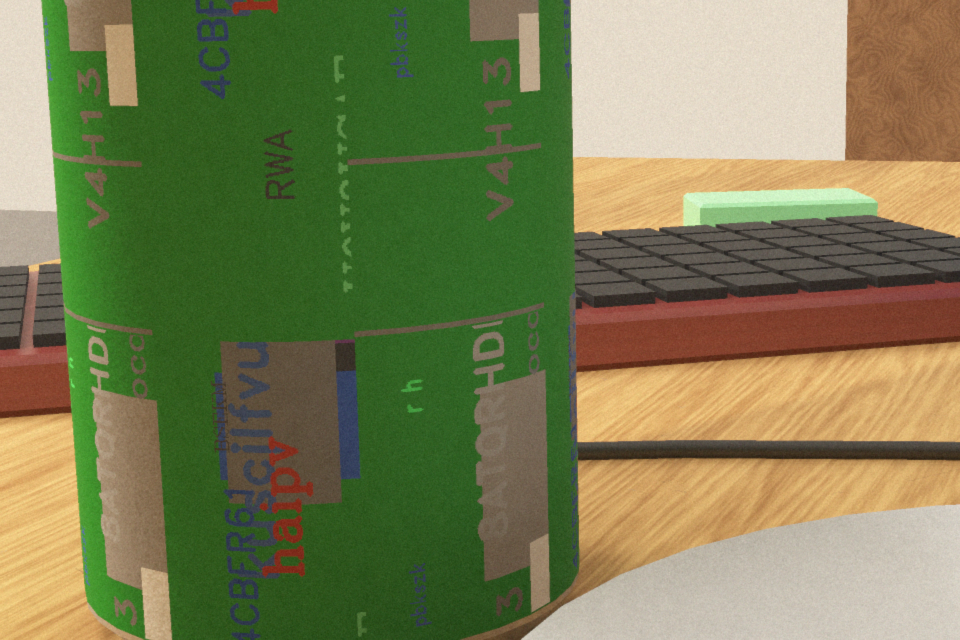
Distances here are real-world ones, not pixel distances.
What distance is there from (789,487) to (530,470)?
0.302 feet

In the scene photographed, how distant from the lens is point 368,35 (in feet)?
0.666

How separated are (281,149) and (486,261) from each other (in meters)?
0.031

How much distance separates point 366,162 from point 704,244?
29.5 cm

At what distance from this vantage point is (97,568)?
232 mm

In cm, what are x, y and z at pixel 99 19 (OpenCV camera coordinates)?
(-4.8, -3.8, 21.0)

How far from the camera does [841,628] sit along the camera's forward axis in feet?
0.677

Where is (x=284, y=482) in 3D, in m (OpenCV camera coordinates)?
(-0.025, 0.021, 0.212)

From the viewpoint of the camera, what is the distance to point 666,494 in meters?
0.301

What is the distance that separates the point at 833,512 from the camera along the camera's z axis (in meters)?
0.288

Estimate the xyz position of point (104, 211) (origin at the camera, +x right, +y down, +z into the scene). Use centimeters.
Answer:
(-4.9, -1.4, 21.5)

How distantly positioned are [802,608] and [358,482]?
0.191 feet

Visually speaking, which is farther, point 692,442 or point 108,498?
point 692,442

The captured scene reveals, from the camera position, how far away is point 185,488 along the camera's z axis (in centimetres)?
21.6

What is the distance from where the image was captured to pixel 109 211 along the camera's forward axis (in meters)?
0.215

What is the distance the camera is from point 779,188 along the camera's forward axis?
0.773 meters

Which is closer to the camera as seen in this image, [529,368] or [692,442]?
[529,368]

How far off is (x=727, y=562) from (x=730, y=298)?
0.681 feet

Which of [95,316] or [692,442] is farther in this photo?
[692,442]

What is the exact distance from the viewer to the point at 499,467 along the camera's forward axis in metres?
0.222

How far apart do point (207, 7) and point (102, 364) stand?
51 mm
